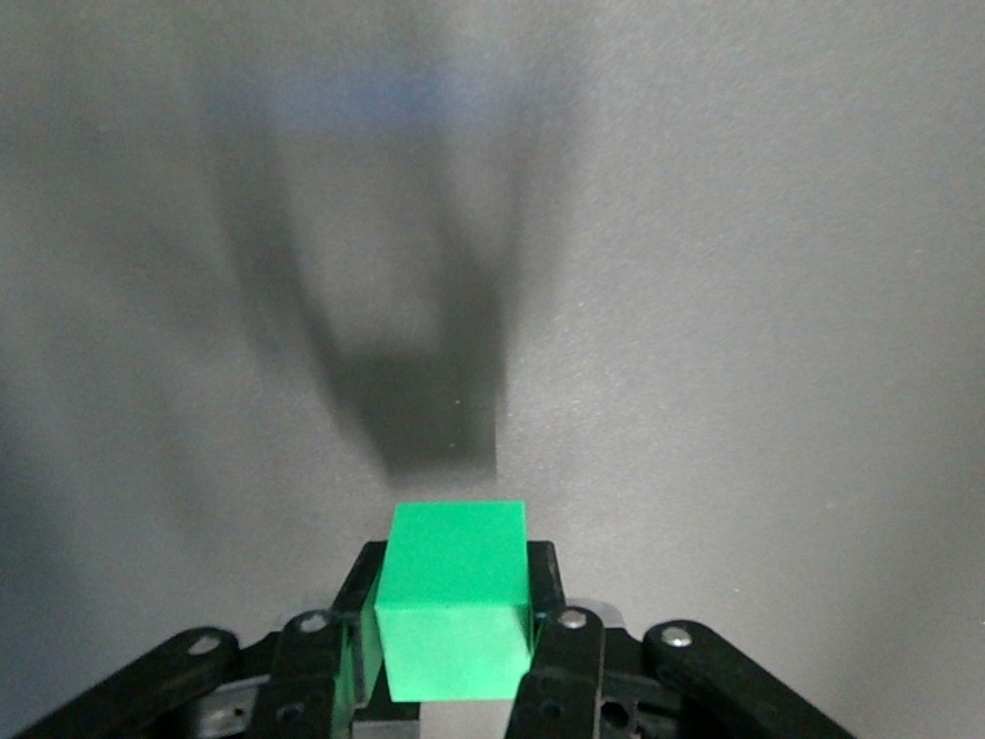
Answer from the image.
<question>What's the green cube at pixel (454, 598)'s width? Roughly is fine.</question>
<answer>around 3 cm</answer>
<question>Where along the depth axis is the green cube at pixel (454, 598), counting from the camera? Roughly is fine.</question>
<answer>around 13 cm</answer>
